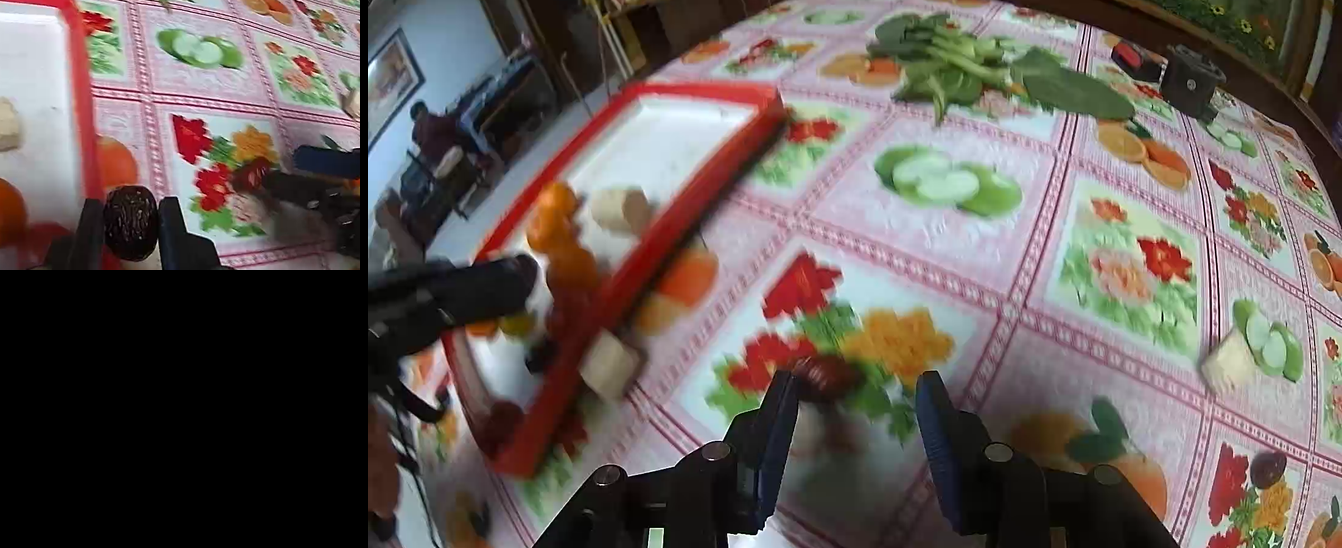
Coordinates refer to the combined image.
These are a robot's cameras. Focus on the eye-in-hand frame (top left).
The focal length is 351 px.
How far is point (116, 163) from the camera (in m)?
0.22
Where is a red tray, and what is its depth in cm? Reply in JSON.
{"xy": [84, 90], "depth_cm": 21.1}
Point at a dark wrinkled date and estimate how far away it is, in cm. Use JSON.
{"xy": [132, 222], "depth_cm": 11.3}
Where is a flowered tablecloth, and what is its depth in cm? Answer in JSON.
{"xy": [247, 21], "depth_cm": 36.5}
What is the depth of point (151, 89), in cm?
26.2
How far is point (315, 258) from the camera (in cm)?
21.2
